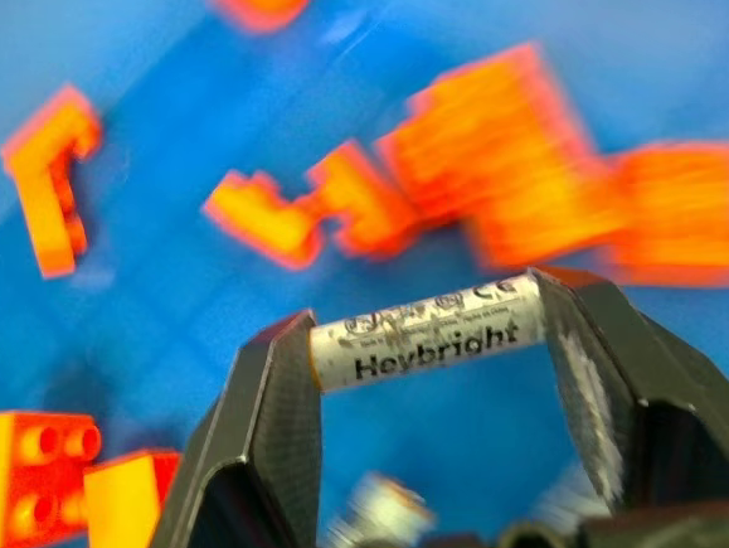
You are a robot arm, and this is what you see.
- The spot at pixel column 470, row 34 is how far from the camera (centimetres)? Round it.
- 18 centimetres
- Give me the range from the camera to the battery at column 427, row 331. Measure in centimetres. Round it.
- 9 centimetres
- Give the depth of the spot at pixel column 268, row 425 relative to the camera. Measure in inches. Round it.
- 3 inches
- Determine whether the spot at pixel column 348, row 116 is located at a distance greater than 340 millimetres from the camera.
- No
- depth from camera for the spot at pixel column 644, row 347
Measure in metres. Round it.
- 0.07 metres
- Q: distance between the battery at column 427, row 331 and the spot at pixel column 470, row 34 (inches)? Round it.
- 5 inches
